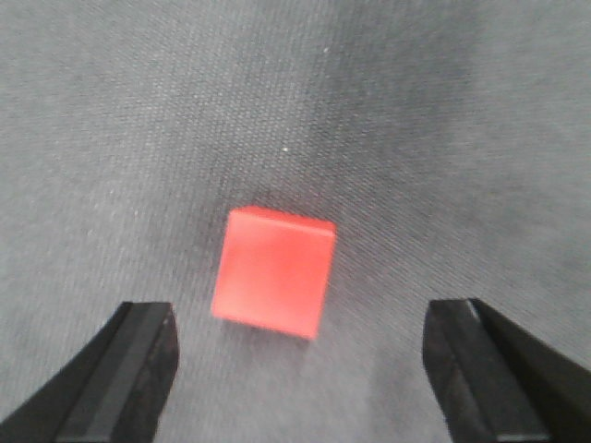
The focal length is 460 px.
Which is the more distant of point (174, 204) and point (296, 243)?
Point (174, 204).
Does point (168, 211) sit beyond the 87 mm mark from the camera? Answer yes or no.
Yes.
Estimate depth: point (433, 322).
Approximately 104 mm.
